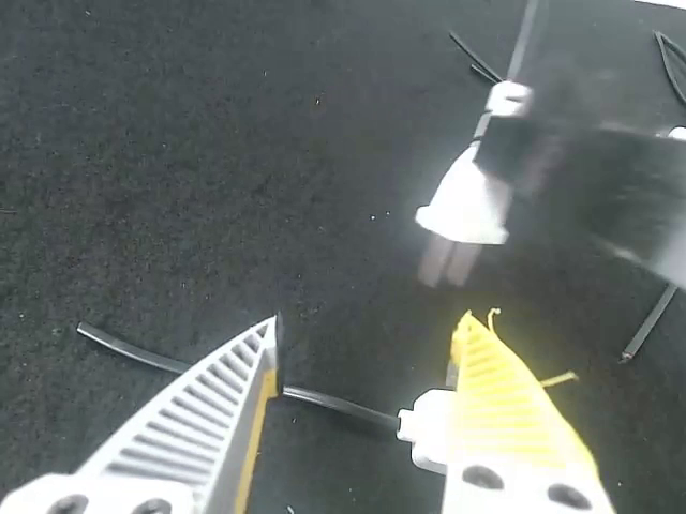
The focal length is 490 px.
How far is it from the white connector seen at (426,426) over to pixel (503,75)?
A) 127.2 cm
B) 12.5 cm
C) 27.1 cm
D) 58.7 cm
C)
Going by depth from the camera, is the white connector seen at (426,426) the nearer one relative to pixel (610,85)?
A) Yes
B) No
A)
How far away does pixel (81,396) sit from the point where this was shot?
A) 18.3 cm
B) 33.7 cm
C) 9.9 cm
A)
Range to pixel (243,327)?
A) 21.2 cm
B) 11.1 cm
A)
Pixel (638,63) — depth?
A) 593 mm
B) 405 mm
B)
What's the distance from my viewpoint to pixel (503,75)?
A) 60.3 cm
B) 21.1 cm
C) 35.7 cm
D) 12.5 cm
C)
